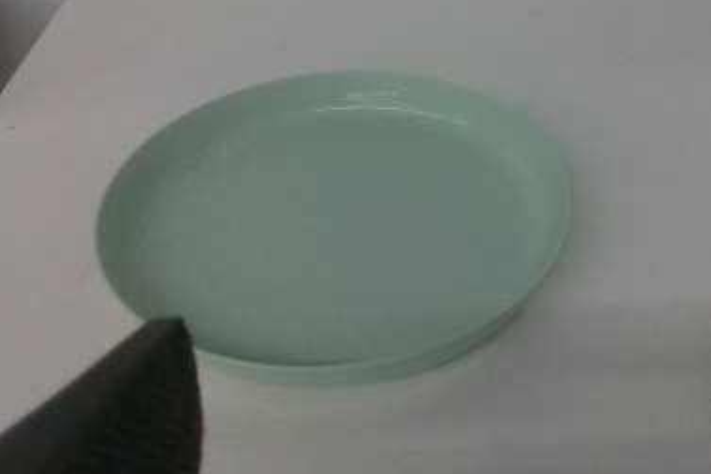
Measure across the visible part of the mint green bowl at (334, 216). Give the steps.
Physical size ≈ 17.5 cm
Edges: (97, 228), (564, 228)
Size in pixels = 564 − 97 = 467 px
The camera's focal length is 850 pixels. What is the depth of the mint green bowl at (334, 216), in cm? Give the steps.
Depth = focal length × physical size / size in pixels = 850 × 17.5 / 467 = 31.9 cm
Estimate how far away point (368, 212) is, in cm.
34.7
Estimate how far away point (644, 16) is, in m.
0.499
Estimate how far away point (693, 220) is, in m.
0.342
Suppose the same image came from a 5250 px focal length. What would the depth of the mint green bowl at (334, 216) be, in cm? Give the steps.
Depth = focal length × physical size / size in pixels = 5250 × 17.5 / 467 = 196.7 cm
